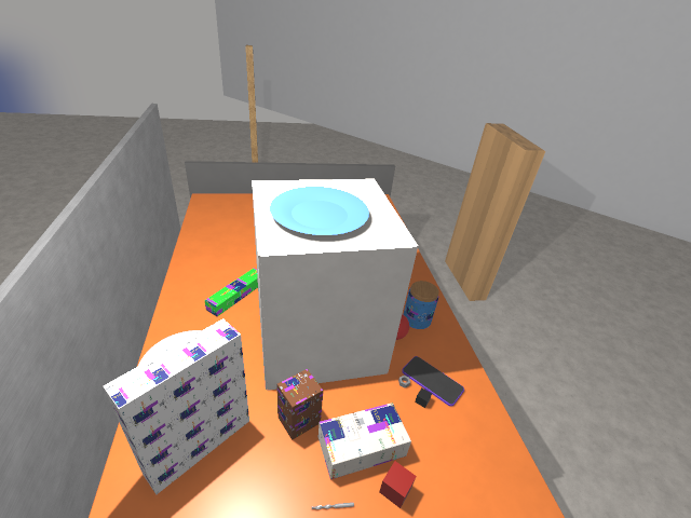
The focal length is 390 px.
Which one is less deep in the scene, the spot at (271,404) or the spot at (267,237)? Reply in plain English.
It looks like the spot at (267,237) is nearer.
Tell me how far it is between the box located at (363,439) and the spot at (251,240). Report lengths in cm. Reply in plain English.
Close to 88.4 cm.
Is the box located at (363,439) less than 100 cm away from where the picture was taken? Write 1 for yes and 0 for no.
1
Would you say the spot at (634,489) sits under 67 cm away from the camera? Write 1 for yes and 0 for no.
0
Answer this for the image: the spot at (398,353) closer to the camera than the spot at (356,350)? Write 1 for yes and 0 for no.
0
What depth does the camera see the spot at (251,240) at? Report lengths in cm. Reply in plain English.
Around 146.1 cm.
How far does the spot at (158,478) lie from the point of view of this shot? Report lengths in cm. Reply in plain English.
72.3 cm, roughly.
